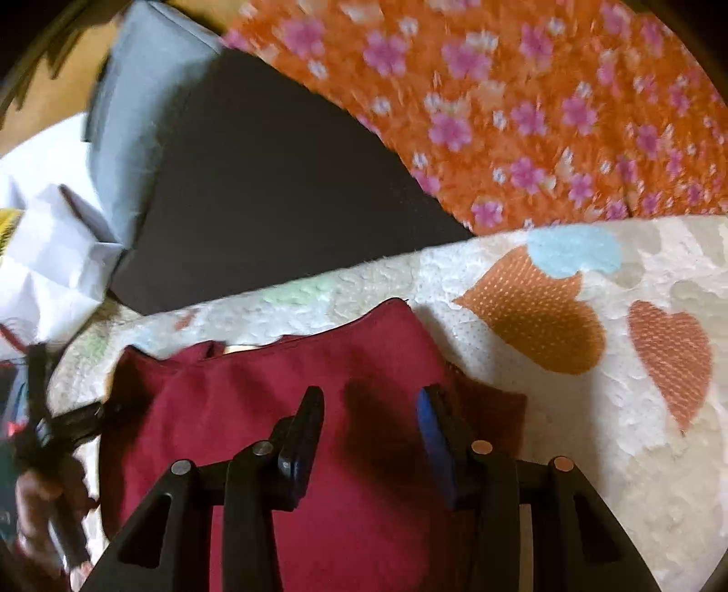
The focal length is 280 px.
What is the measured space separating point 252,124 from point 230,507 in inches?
10.20

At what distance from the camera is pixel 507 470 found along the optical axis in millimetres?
64

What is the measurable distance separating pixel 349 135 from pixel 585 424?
250 mm

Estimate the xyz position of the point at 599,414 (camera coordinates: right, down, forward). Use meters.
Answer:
(0.117, 0.046, 0.098)

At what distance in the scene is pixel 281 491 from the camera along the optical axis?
66 mm

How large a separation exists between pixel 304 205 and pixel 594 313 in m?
0.249

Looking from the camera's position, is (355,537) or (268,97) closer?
(355,537)

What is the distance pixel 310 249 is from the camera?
277 millimetres

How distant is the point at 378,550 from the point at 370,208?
25.0 centimetres

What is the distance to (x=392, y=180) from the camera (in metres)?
0.216

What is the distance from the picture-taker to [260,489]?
2.45 inches

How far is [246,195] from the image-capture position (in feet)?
0.776

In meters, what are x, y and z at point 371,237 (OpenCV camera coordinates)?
(0.005, -0.081, 0.260)

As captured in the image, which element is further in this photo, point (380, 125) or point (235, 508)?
point (380, 125)

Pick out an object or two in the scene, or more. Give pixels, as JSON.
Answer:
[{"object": "orange floral cloth", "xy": [546, 114]}, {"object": "red garment", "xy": [255, 410]}]

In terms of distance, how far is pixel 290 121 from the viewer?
181mm

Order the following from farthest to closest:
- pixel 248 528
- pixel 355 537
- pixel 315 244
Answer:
pixel 315 244 → pixel 355 537 → pixel 248 528

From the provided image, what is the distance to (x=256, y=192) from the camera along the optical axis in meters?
0.233
